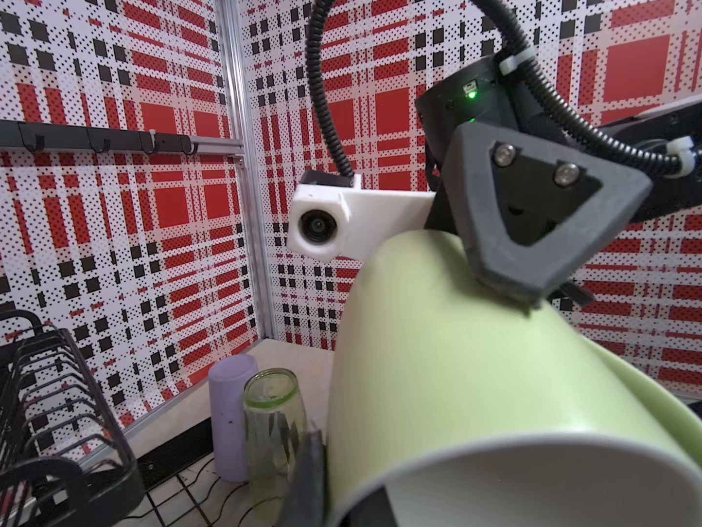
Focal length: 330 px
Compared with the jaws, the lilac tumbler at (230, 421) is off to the left.
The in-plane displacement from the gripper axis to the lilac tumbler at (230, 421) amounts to 13 cm left and 26 cm down.
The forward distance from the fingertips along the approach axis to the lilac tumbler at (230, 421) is 22 cm.
